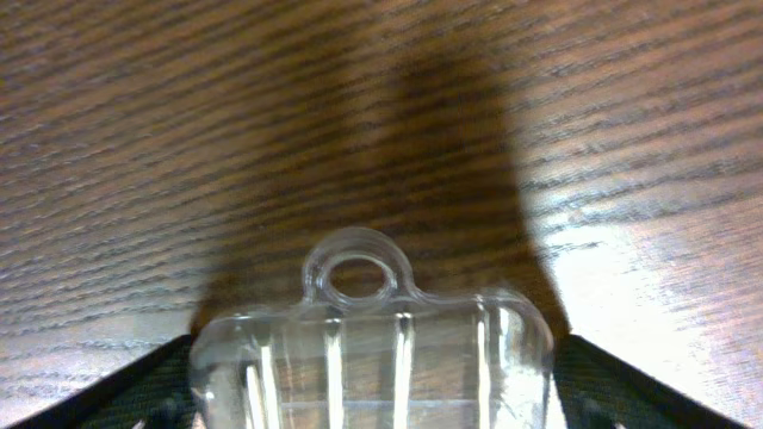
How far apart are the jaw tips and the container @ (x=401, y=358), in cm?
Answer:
around 1.4 cm
